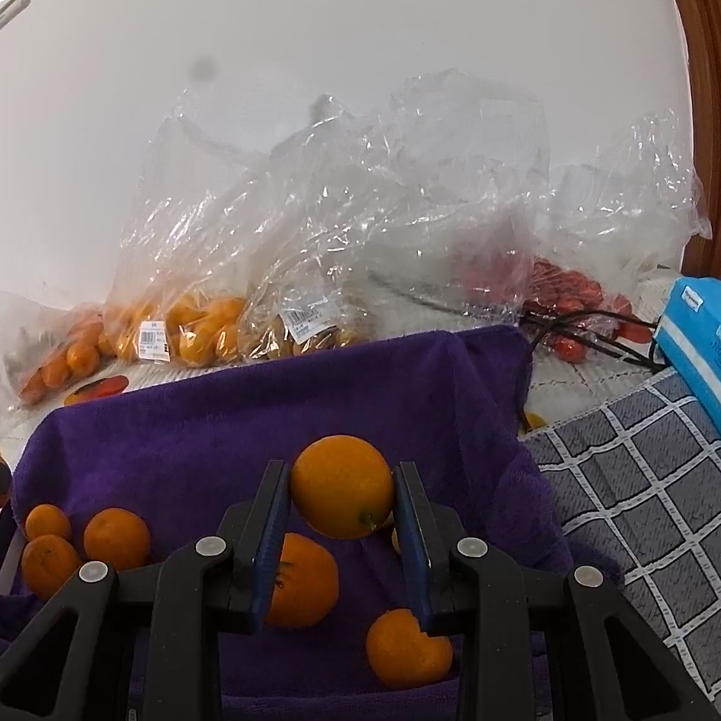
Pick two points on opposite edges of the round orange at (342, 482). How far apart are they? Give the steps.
Physical size ≈ 3.1 cm
Edges: (342, 435), (342, 539)
Size in the image = 539 - 435 = 104 px
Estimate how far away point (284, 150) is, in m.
0.309
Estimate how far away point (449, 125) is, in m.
0.162
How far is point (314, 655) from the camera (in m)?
0.138
